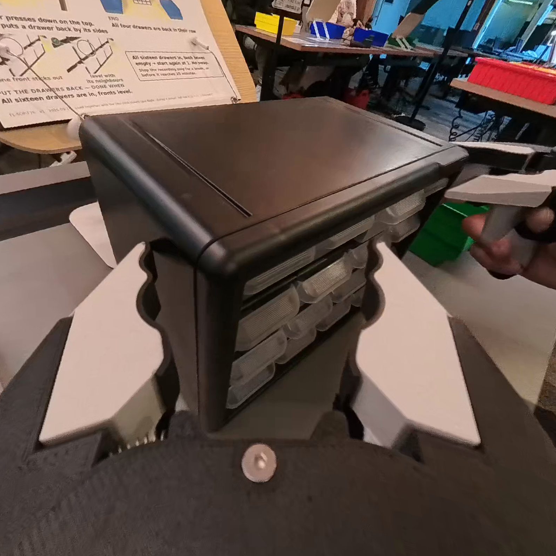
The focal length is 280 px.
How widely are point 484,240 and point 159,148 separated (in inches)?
10.27

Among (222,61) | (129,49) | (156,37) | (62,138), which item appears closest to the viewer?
(62,138)

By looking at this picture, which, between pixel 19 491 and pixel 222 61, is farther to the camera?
pixel 222 61

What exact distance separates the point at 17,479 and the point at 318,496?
5.3 cm

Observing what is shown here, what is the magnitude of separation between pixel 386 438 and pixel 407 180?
163 millimetres

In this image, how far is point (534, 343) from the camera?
41.0 cm

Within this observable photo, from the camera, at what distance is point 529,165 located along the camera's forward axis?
0.889 ft

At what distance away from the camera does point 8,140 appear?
22.2cm

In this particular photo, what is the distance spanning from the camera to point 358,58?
2.60 meters

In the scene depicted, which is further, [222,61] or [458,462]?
[222,61]

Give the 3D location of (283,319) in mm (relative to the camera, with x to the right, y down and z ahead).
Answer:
(2, 26, 182)

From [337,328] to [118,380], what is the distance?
1.015 feet

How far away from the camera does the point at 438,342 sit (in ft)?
0.26

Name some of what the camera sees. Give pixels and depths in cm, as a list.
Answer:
- black cabinet [281,178]: 15.4 cm

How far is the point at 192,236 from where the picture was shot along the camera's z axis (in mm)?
115

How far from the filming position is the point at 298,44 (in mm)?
1991

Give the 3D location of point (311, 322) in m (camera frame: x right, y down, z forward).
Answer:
(0.025, 0.034, 0.228)

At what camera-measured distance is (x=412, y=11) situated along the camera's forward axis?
279.9cm
